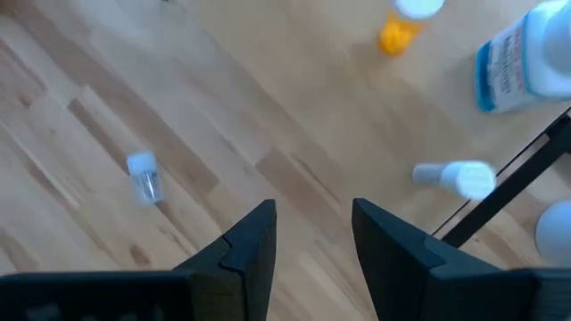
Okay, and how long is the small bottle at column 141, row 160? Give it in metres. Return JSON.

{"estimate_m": 0.066}

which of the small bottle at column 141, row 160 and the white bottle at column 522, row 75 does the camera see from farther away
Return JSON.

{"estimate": "small bottle"}

